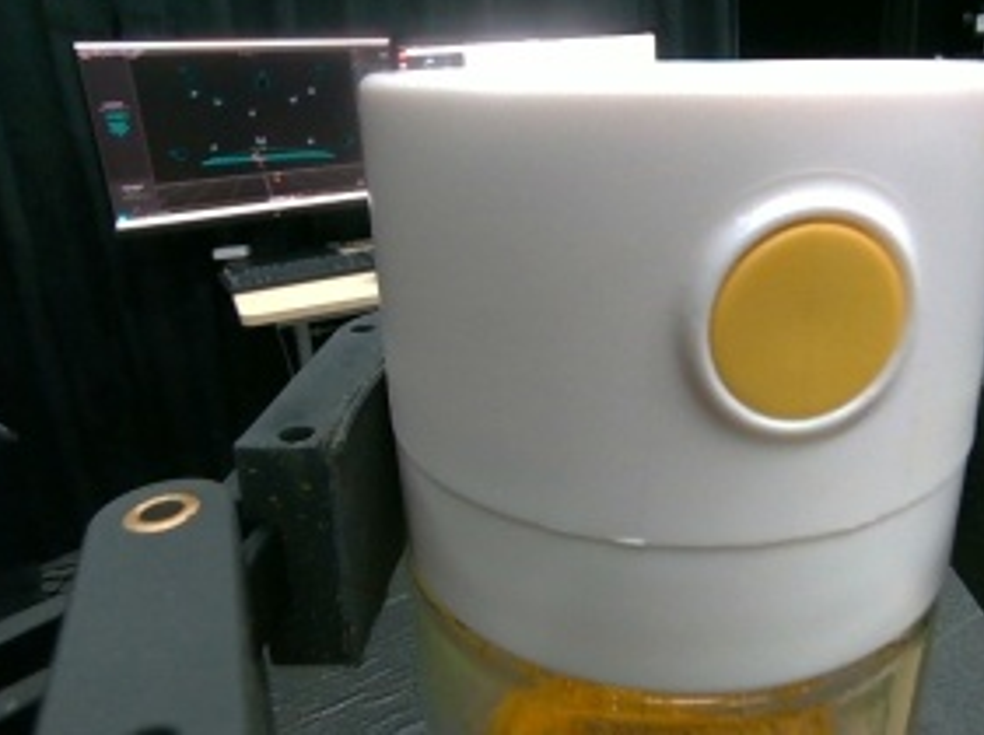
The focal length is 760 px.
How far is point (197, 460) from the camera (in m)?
1.766
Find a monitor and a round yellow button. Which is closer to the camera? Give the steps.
Monitor: at (222, 113), depth ≈ 142.1 cm
Round yellow button: at (810, 299), depth ≈ 5.1 cm
Compare the depths: 5.1 < 142.1
Closer: round yellow button
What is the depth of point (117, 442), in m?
1.684
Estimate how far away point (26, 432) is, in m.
1.582
